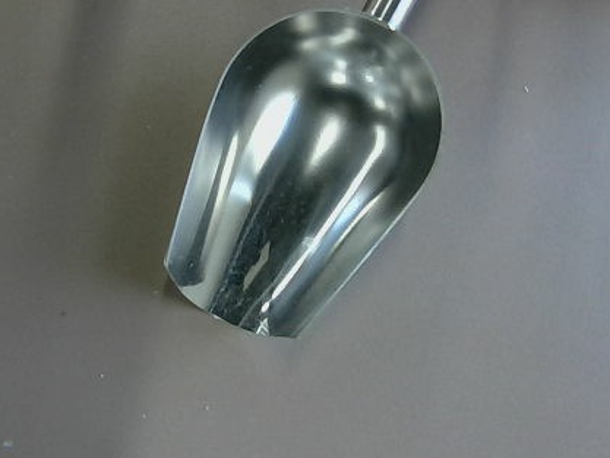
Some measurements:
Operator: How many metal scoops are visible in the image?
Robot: One metal scoop.
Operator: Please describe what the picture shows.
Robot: The picture shows a shiny metal scoop with part of its handle visible, resting on a plain greyish-brown surface marked by a few small specks.
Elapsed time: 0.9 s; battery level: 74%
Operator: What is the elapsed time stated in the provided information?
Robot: The stated elapsed time is 0.9 s.
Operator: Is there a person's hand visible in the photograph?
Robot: No, there is no hand visible in the photograph.
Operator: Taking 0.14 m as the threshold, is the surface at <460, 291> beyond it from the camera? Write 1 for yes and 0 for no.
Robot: 1
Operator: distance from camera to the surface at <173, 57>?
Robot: 0.313 m
